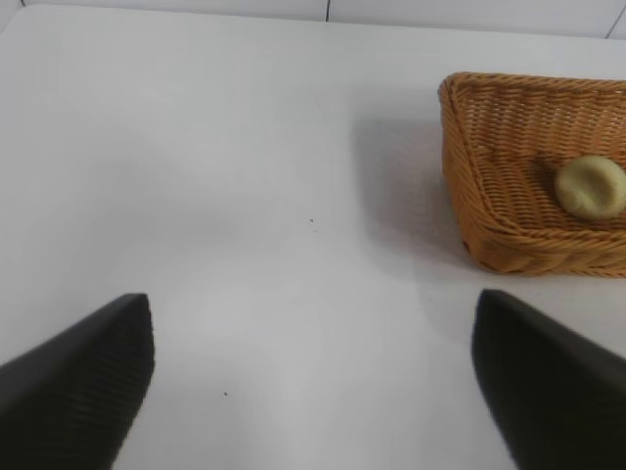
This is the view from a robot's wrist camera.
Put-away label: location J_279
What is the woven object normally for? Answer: Holding or carrying things
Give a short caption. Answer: A brown wicker basket holding a pale round item sits on a white surface.
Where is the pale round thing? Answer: The pale round thing is inside the brown wicker basket.
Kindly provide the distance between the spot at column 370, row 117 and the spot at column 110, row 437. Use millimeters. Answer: Just about 486 millimetres.
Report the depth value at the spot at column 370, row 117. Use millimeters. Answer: I'd say 551 millimetres.
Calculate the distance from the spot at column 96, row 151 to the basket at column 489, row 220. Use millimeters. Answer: It comes to 359 millimetres.
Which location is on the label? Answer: The label gives location J_279.
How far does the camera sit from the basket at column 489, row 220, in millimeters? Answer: Its depth is about 363 millimetres.
